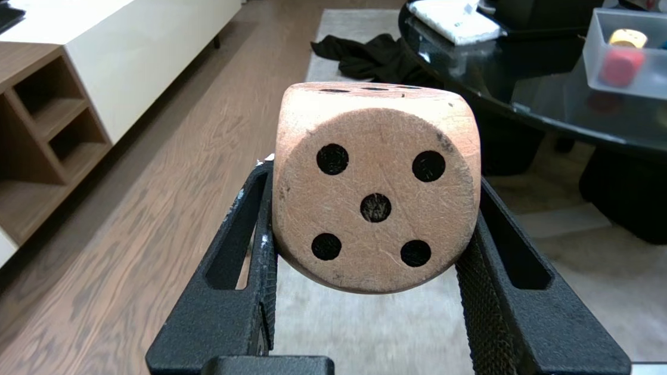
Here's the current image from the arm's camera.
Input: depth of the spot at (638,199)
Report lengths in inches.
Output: Somewhere near 34.8 in.
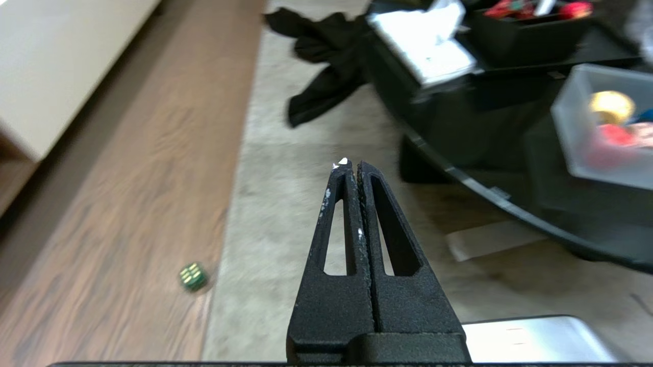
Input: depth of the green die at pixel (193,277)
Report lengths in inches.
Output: Somewhere near 29.5 in.
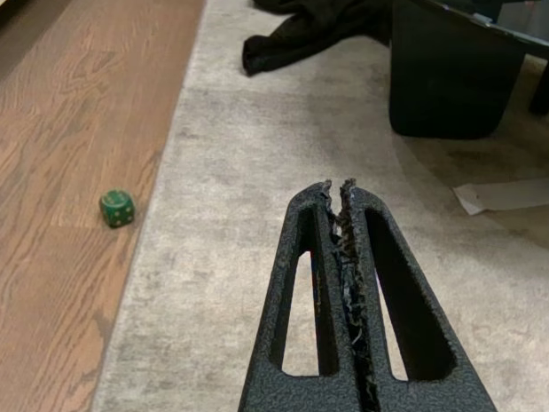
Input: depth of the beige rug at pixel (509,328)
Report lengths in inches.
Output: Somewhere near 35.3 in.
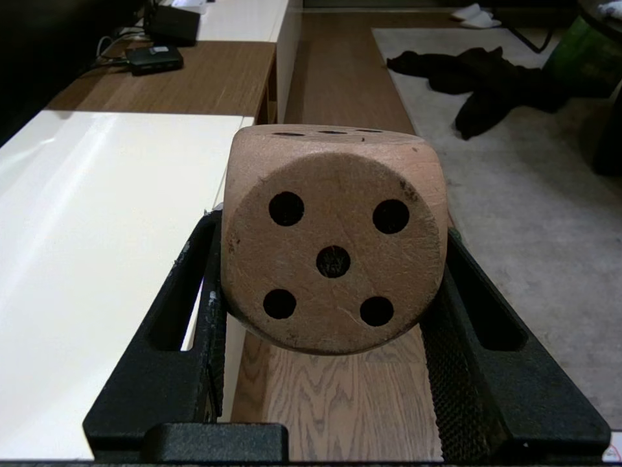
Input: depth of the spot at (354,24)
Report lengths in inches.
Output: Somewhere near 92.8 in.
